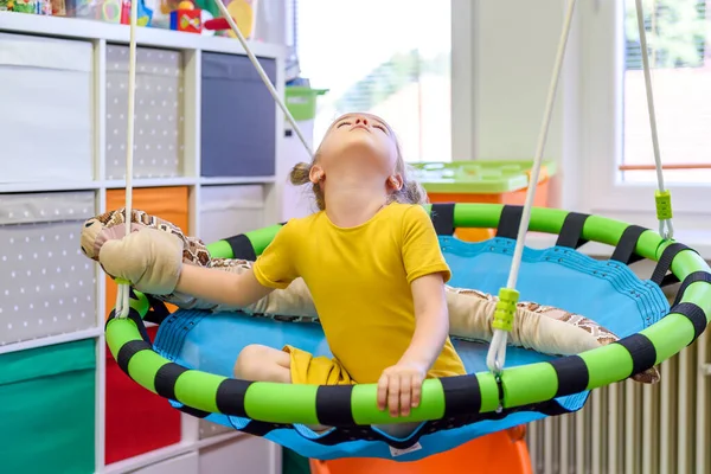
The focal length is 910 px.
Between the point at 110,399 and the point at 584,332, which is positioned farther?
the point at 110,399

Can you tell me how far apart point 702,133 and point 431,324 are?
132cm

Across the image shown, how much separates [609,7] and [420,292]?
4.38 feet

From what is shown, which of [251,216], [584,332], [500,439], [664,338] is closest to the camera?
[664,338]

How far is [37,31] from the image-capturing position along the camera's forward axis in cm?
162

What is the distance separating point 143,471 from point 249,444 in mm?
310

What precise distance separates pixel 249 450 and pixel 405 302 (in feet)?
3.63

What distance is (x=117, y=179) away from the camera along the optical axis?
181 cm

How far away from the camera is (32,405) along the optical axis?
170 centimetres

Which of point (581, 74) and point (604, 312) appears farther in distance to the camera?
point (581, 74)

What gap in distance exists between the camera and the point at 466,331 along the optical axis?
1439 mm

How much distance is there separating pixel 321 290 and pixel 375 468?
46 centimetres

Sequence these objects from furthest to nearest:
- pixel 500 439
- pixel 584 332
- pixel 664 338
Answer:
pixel 500 439, pixel 584 332, pixel 664 338

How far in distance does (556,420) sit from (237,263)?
923 mm

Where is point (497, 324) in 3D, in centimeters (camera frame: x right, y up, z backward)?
(15, -9, -98)

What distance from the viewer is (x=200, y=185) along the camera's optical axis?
6.47ft

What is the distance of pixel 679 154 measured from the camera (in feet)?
7.08

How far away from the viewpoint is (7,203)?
1.62m

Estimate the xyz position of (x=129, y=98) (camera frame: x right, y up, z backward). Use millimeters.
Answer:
(-309, 189, -1239)

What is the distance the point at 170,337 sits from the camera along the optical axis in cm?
143

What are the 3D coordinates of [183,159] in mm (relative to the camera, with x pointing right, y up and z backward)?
(-371, 167, -1948)

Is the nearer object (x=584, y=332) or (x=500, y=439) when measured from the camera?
(x=584, y=332)

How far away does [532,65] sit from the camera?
2.20 meters
